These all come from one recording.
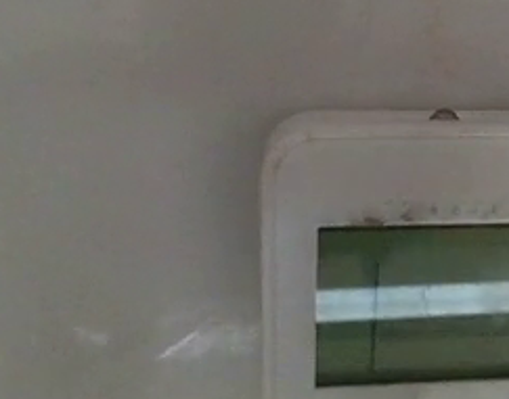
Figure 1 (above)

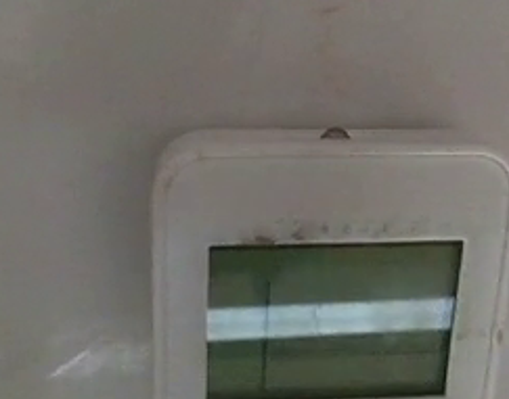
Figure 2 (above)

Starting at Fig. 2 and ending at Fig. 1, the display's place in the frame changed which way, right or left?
right
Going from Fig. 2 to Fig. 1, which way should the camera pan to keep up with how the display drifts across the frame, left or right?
right
